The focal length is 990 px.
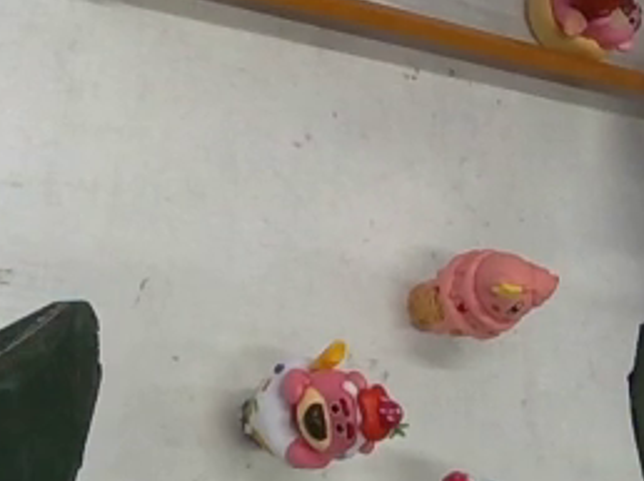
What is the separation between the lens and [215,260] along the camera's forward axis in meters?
0.40

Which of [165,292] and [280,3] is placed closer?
[165,292]

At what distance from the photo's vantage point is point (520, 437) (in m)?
0.46

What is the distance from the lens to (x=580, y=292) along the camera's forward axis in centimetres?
50.4

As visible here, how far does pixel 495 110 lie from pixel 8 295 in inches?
10.37

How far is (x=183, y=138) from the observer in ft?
1.32

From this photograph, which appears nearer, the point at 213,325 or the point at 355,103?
the point at 213,325

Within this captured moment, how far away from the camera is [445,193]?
471 millimetres

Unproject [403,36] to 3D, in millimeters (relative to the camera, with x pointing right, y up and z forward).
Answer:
(38, 96, 457)

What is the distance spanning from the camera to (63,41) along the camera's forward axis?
0.39 meters

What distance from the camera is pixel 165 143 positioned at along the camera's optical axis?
399 mm

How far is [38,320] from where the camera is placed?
0.451 ft

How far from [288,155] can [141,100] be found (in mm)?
68

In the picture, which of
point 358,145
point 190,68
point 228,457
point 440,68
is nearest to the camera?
point 228,457

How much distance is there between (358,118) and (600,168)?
16.1 cm

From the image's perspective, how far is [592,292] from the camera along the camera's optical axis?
50.9 cm

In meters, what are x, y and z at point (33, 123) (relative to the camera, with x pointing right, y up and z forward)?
(-0.107, 0.044, 0.372)

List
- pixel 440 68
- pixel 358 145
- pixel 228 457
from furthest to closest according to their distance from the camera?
pixel 440 68
pixel 358 145
pixel 228 457

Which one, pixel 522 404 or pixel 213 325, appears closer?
pixel 213 325

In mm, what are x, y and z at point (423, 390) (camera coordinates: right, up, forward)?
(45, -66, 435)

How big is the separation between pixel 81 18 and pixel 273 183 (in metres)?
0.10

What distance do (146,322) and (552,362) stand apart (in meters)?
0.21

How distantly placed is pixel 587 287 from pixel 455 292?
0.444 feet
